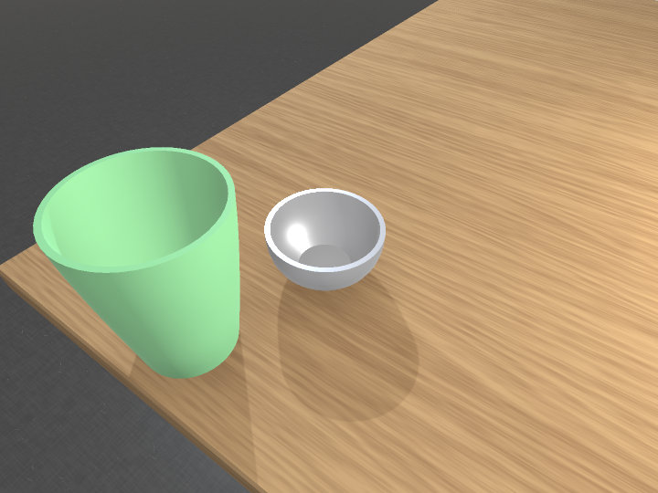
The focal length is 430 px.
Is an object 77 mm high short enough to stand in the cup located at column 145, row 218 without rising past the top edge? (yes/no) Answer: Yes
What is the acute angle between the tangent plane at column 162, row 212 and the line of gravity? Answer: 6°
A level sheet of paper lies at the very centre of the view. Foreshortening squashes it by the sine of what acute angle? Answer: 46°
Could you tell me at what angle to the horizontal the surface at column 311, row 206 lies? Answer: 80°
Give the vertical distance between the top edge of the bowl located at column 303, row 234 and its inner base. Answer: 43 mm
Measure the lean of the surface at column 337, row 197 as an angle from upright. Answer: 3°
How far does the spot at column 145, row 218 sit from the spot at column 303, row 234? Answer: 134 mm
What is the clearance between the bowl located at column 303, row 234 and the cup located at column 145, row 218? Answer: 31 mm
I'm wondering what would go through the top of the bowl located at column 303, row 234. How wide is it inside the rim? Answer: 85 mm
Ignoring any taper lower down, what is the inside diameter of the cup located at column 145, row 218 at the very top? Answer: 92 mm
